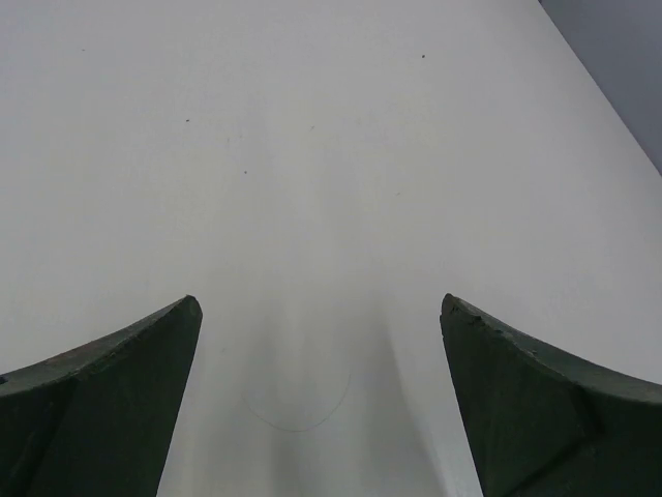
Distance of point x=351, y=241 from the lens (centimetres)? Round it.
24 cm
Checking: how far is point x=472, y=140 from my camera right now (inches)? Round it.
11 in
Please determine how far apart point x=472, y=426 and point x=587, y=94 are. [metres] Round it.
0.30 m
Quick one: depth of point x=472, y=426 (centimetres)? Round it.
12 cm
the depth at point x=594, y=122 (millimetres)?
296 mm
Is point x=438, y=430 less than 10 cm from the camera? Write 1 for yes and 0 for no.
0
